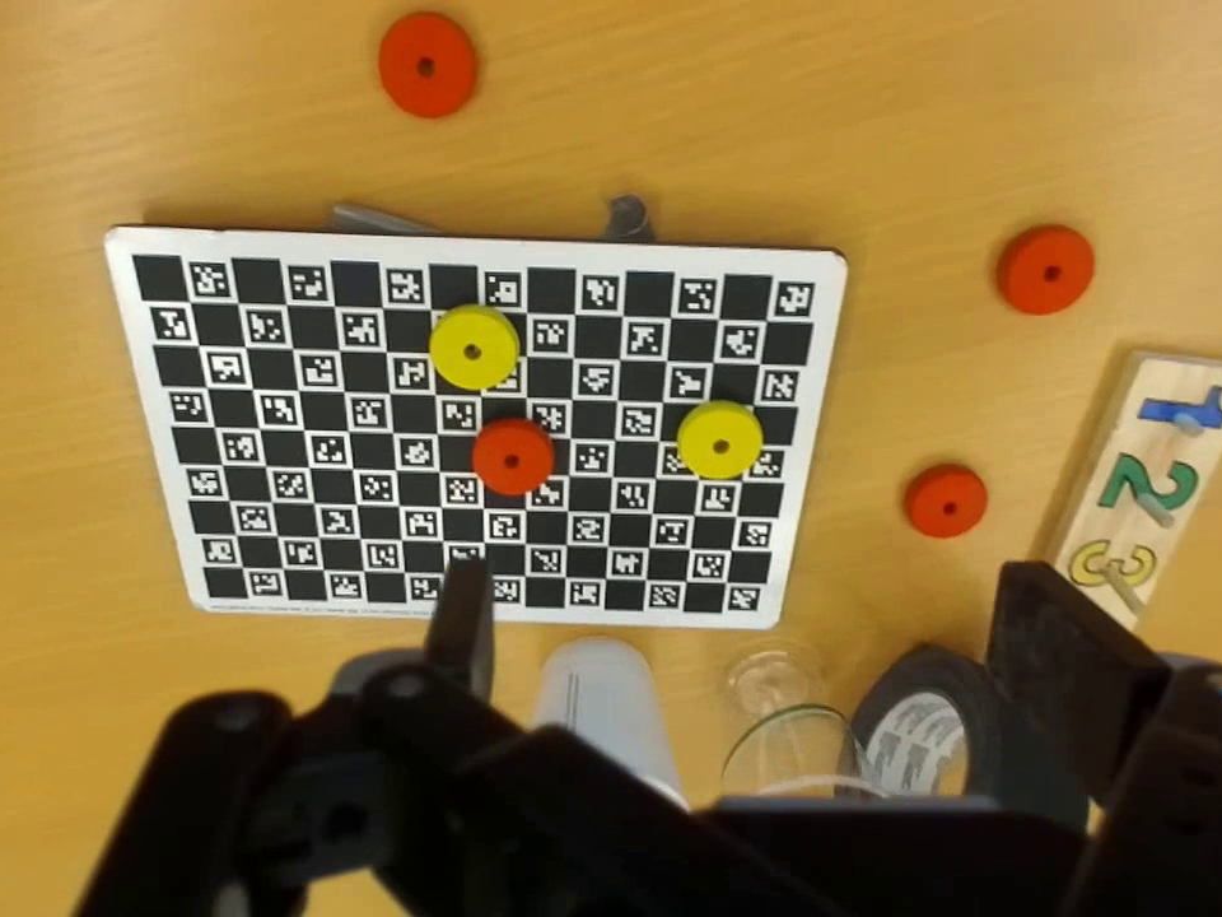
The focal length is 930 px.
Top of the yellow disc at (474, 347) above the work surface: 2.9 cm.
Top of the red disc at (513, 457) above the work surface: 2.5 cm.
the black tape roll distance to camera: 47.4 cm.
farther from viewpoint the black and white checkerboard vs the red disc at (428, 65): The black and white checkerboard.
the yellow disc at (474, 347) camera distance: 39.3 cm.
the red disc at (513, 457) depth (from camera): 42.0 cm.
